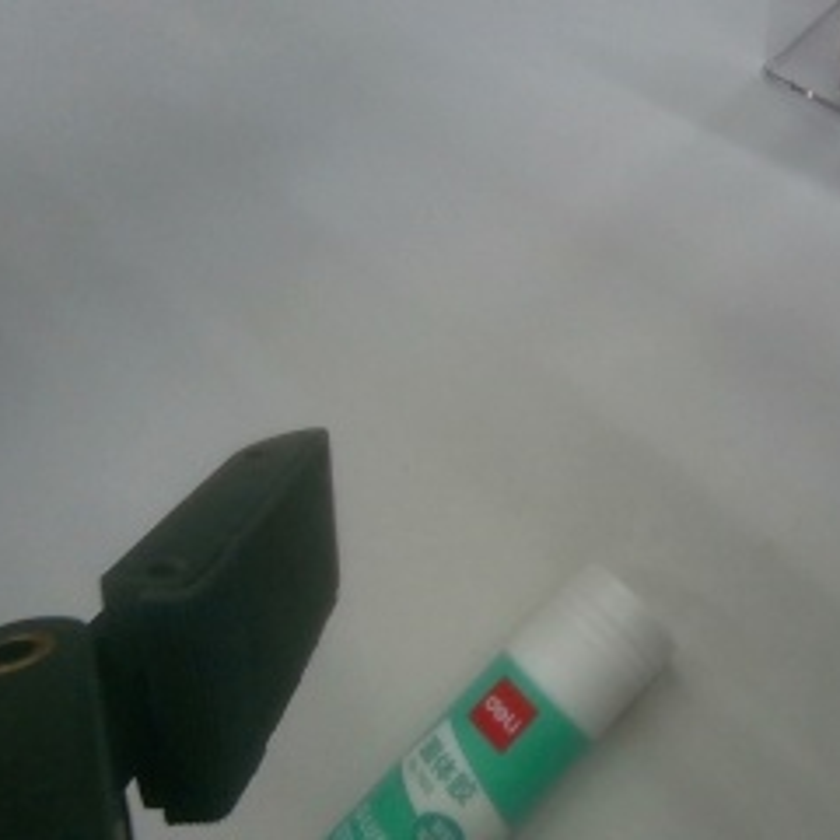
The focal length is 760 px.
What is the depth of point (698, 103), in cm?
23.9
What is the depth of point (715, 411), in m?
0.190
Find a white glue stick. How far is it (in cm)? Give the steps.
Location: (579, 663)
Edge pixels: (462, 697), (554, 783)
Size in pixels = √((554 − 462)² + (783 − 697)²) = 126 px
Real size ≈ 2.3 cm
Depth = focal length × real size ÷ size in pixels = 760 × 2.3 ÷ 126 = 13.9 cm
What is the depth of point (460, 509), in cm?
19.0
